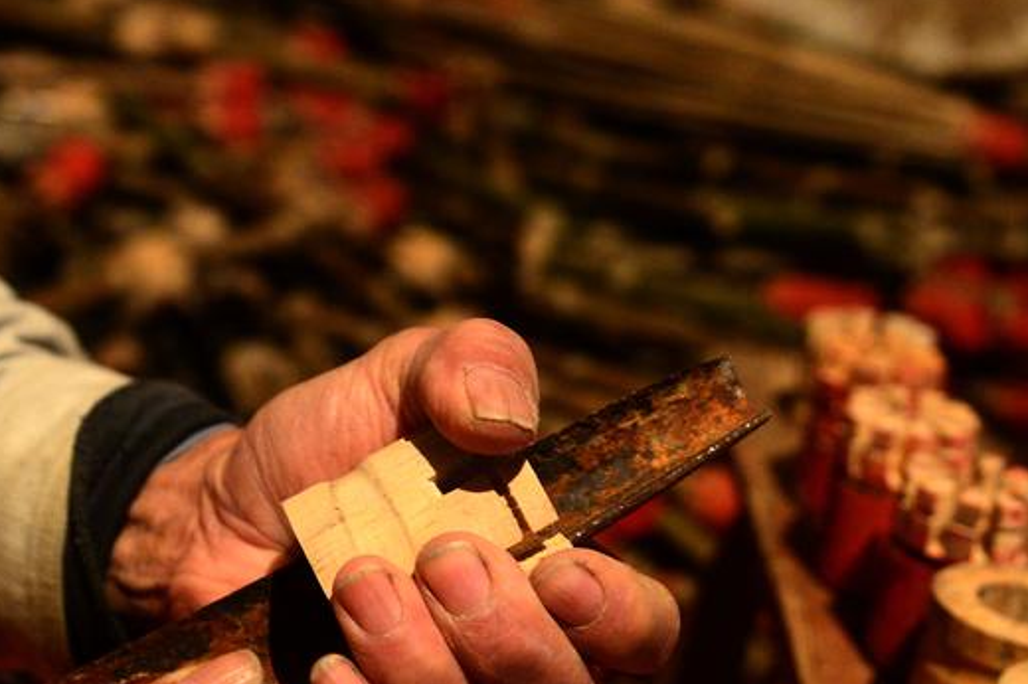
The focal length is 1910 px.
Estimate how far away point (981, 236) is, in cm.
96.9
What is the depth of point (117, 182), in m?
1.011
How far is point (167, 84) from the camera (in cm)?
105.2
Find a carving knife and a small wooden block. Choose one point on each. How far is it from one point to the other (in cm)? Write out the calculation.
Carving knife: at (301, 613), depth ≈ 38.4 cm
Small wooden block: at (414, 507), depth ≈ 37.0 cm
Offset across the image ≈ 3.1 cm
Depth offset = 38.4 − 37.0 = 1.4 cm
Total distance = √(offset across the image² + depth offset²) = √(3.1² + 1.4²) = 3.4 cm
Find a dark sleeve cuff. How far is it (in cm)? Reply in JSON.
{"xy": [113, 491], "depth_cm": 45.2}
